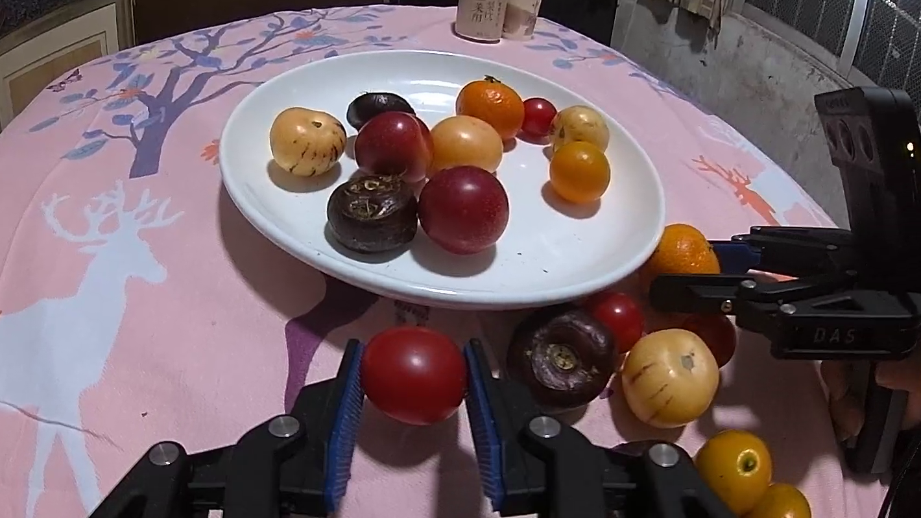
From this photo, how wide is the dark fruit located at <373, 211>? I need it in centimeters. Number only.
3.8
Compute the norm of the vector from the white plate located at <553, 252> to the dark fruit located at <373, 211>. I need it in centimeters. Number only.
9.1
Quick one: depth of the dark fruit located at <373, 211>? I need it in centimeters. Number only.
16.3
